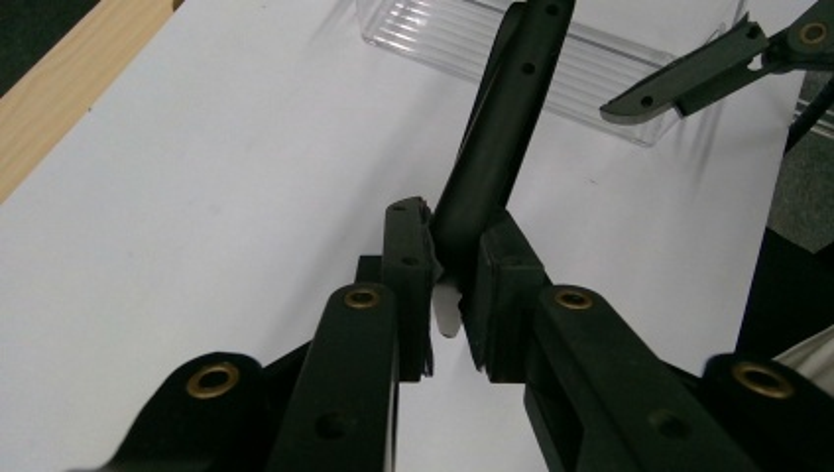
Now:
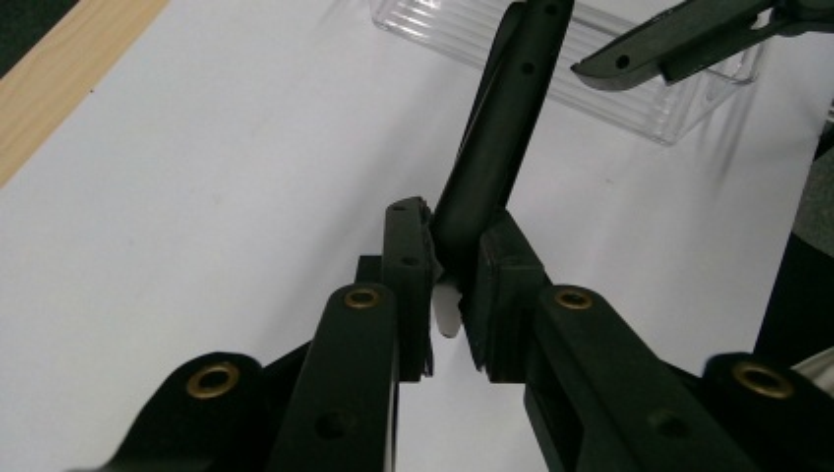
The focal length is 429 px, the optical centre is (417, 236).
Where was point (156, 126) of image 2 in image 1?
[154, 141]
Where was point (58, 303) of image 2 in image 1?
[57, 316]
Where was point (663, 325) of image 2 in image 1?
[652, 317]
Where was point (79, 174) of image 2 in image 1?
[78, 189]
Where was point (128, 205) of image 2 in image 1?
[128, 218]
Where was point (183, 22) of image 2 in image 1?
[180, 42]
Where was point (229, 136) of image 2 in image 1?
[226, 149]
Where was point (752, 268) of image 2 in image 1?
[732, 260]
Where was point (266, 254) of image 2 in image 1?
[265, 261]
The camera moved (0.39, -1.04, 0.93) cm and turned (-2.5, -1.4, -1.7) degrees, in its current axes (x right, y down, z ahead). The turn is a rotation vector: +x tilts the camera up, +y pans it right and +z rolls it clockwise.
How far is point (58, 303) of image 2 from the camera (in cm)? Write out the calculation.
Same point in image 1: (57, 316)
Lens distortion: small
With the camera's turn undone = (57, 316) rotated by (2.5, 1.4, 1.7) degrees = (75, 285)
Shift in y = 285 - 303 = -18 px
Pixels from centre = 285 - 236 = 49 px
Depth = (focal length × move down - pixels from centre × move ahead) / shift = (429 × (-1.04) - 49 × 0.93) / (-18) = (-446.16 - 45.57) / (-18) = -491.73 / (-18) = 27.3 cm
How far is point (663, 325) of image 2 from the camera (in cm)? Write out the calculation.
Same point in image 1: (652, 317)
Lens distortion: small
With the camera's turn undone = (652, 317) rotated by (2.5, 1.4, 1.7) degrees = (662, 306)
Shift in y = 306 - 325 = -19 px
Pixels from centre = 306 - 236 = 70 px
Depth = (focal length × move down - pixels from centre × move ahead) / shift = (429 × (-1.04) - 70 × 0.93) / (-19) = (-446.16 - 65.1) / (-19) = -511.26 / (-19) = 26.9 cm
